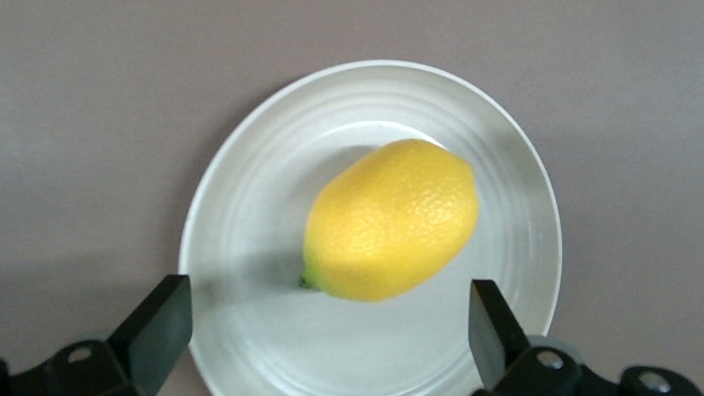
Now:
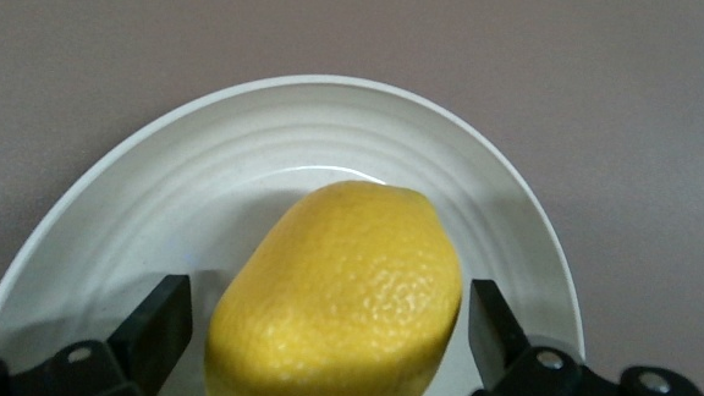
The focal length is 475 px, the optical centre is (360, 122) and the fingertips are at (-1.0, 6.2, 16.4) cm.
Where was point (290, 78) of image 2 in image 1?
[350, 64]
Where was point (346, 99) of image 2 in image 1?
[388, 75]
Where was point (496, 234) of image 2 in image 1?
[499, 163]
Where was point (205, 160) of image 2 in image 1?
[295, 123]
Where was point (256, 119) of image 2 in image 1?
[326, 93]
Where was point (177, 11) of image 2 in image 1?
[262, 16]
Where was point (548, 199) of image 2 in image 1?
[541, 136]
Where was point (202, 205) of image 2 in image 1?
[294, 153]
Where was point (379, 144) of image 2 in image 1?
[412, 104]
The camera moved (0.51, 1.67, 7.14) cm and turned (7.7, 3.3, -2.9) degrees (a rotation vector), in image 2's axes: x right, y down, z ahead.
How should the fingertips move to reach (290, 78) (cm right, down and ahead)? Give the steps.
Match in image 1: (350, 64)
Lens distortion: small
Corrected for the turn = (350, 64) rotated by (-7.7, -3.3, 2.9) degrees = (324, 127)
Parallax in y = 127 − 78 = 49 px
Pixels from centre = 127 − 122 = 5 px
Depth = (focal length × move down − pixels from centre × move ahead) ÷ parallax = (475 × 1.67 − 5 × 7.14) ÷ 49 = (793.25 − 35.7) ÷ 49 = 757.55 ÷ 49 = 15.5 cm
Right of the camera = (x − centre x) × depth ÷ focal length = (290 − 360) × 15.5 ÷ 475 = -2.3 cm
Down from the camera = (y − centre y) × depth ÷ focal length = (78 − 122) × 15.5 ÷ 475 = -1.4 cm
From the fingertips = (right, down, depth) − fingertips = (-2.3, -1.4, 15.5) − (-1.0, 6.2, 16.4) = (-1.3, -7.6, -0.9) cm
If I closed now, would that point be between the fingertips? no
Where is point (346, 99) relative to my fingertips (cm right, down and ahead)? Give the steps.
Match in image 1: (388, 75)
Lens distortion: small
Corrected for the turn = (388, 75) rotated by (-7.7, -3.3, 2.9) degrees = (361, 140)
Parallax in y = 140 − 99 = 41 px
Pixels from centre = 140 − 122 = 18 px
Depth = (focal length × move down − pixels from centre × move ahead) ÷ parallax = (475 × 1.67 − 18 × 7.14) ÷ 41 = (793.25 − 128.52) ÷ 41 = 664.73 ÷ 41 = 16.2 cm
Right of the camera = (x − centre x) × depth ÷ focal length = (346 − 360) × 16.2 ÷ 475 = -0.5 cm
Down from the camera = (y − centre y) × depth ÷ focal length = (99 − 122) × 16.2 ÷ 475 = -0.8 cm
From the fingertips = (right, down, depth) − fingertips = (-0.5, -0.8, 16.2) − (-1.0, 6.2, 16.4) = (0.5, -7.0, -0.2) cm
If I closed now, would that point be between the fingertips? no
